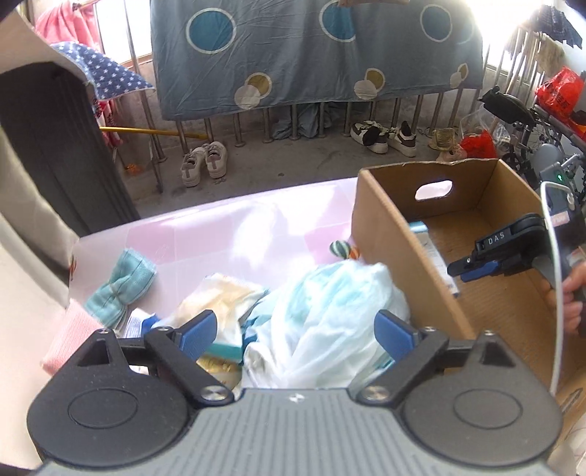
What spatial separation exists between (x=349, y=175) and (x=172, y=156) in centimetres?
94.7

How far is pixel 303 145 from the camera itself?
135.6 centimetres

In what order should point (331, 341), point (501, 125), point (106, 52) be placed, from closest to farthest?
point (331, 341) < point (106, 52) < point (501, 125)

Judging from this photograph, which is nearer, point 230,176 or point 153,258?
point 153,258

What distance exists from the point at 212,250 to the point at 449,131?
4.790ft

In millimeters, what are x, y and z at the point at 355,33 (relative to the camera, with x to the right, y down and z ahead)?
(274, -980, 933)

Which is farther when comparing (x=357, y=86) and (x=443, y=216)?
(x=357, y=86)

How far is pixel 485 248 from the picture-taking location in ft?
0.789

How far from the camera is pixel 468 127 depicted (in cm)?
134.1

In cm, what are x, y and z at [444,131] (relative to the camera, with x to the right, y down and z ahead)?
(83.7, -65.5, 125.9)

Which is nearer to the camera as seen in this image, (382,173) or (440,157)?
(382,173)

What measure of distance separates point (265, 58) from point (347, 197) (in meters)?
0.953

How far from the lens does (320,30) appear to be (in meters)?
0.915

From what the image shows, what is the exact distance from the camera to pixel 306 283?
0.264m

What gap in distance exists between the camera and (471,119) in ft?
4.306

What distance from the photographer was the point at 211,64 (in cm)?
96.0

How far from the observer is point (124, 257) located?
0.341m

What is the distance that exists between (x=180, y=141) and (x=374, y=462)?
150.8 cm

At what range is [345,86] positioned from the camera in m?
1.155

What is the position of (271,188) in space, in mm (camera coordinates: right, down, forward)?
(-101, -258, 1160)

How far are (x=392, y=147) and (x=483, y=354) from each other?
1.466 m

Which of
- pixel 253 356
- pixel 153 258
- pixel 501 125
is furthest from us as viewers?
pixel 501 125

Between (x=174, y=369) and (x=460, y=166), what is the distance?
17.27 inches
